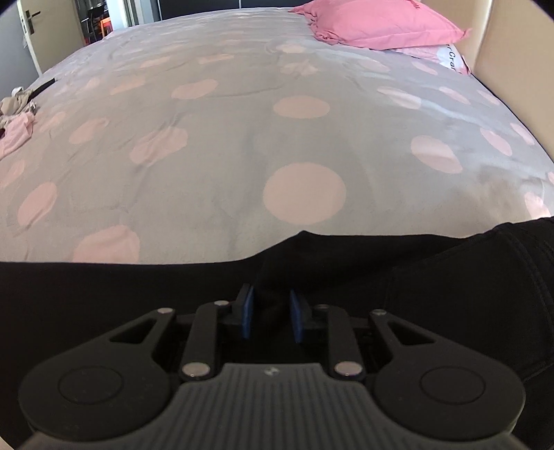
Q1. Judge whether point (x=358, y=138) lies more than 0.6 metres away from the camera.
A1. No.

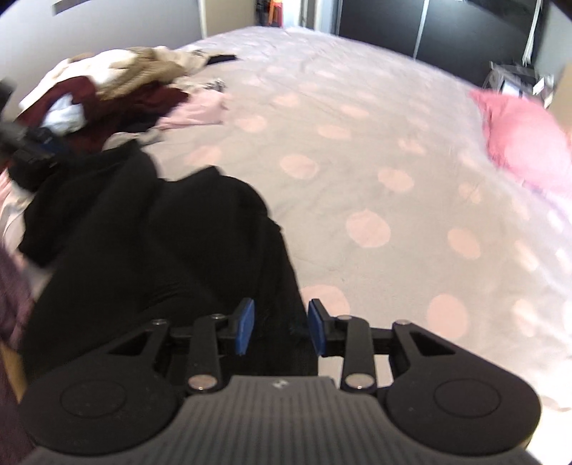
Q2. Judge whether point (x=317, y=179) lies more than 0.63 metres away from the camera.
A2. No.

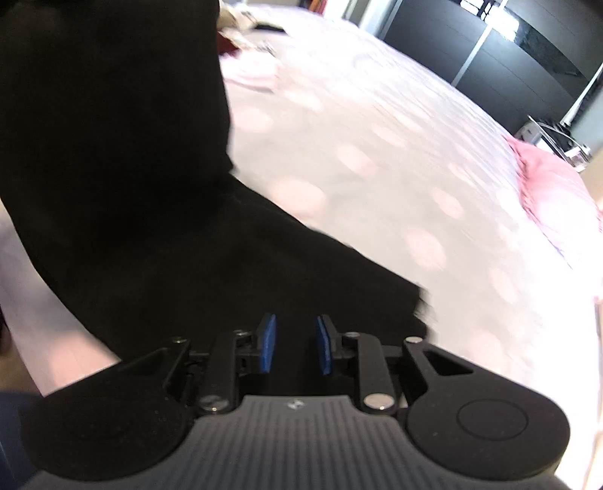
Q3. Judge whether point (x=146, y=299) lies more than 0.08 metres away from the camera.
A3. Yes.

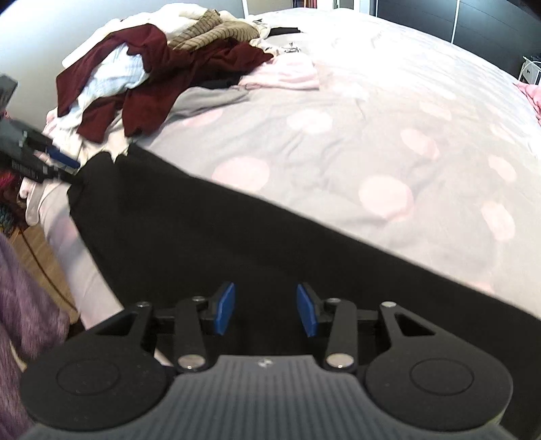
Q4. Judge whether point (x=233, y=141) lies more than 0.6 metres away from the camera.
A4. No.

